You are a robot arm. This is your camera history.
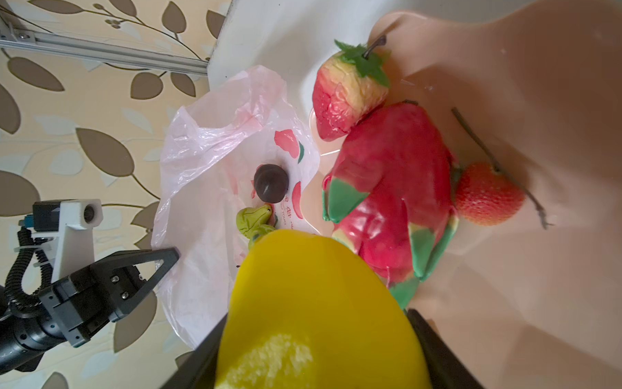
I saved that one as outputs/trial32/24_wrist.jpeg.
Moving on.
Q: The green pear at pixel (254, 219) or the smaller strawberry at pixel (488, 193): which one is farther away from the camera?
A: green pear
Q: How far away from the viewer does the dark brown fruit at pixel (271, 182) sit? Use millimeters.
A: 386
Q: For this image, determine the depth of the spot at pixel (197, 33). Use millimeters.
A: 589
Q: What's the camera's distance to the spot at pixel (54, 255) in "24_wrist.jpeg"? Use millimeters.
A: 265
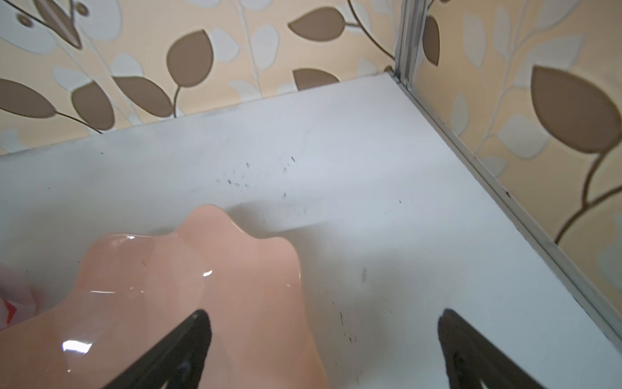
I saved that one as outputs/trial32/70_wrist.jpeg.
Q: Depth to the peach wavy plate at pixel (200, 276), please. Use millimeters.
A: 252
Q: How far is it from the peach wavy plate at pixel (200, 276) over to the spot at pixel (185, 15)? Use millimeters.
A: 418
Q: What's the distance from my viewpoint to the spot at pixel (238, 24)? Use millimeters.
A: 435
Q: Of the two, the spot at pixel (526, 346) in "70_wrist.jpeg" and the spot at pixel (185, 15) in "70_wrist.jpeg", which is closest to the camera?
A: spot at pixel (526, 346) in "70_wrist.jpeg"
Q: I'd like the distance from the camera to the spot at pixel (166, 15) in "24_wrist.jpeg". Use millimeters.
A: 533
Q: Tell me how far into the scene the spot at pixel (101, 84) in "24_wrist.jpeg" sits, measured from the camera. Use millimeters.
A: 661
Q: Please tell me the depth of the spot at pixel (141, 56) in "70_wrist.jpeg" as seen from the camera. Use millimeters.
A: 434
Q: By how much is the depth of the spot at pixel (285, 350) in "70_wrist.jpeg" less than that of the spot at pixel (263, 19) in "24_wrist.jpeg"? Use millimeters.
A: 185
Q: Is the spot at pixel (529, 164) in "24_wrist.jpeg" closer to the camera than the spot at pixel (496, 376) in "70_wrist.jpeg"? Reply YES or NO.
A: NO
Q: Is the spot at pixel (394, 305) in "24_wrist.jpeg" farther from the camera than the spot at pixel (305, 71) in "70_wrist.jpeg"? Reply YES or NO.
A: NO
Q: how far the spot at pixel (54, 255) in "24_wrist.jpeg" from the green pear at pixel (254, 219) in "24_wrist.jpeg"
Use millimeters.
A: 255
